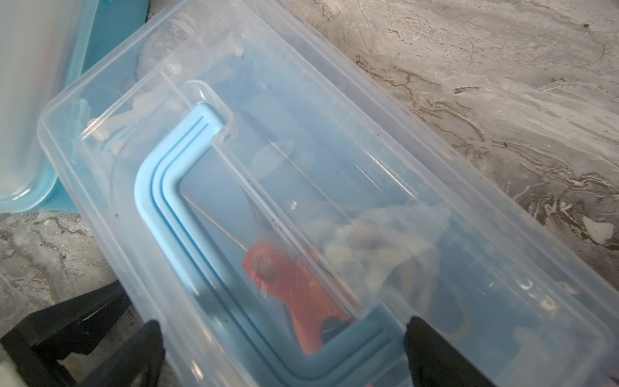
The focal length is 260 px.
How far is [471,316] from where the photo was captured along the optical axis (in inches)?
8.10

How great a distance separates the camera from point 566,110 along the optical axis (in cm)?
24.3

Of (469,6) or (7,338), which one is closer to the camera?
(7,338)

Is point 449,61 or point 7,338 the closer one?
point 7,338

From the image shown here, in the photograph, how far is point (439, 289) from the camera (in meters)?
0.210

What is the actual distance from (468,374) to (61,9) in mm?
313

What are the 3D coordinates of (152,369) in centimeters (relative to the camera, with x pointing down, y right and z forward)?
(5.5, -5.3, 8.4)

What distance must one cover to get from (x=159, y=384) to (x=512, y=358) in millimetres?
262

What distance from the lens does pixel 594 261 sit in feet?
0.711

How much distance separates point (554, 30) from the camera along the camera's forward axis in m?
0.260

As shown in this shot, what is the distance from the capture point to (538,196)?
22.7 centimetres

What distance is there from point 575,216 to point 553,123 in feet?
0.243

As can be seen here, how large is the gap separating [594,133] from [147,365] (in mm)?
344

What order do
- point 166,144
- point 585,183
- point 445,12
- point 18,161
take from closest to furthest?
1. point 166,144
2. point 18,161
3. point 585,183
4. point 445,12

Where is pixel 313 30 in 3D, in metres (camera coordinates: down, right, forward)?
(-0.153, 0.003, 0.261)

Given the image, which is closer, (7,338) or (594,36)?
(7,338)

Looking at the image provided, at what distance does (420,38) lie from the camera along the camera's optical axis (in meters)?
0.259

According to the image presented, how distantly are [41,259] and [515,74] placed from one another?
45.5 cm

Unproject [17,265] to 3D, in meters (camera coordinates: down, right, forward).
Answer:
(0.061, -0.264, 0.212)

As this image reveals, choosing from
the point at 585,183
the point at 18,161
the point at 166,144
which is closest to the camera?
the point at 166,144

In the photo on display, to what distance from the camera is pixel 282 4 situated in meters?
0.268

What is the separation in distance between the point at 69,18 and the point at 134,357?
0.249m

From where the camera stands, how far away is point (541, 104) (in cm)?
24.4
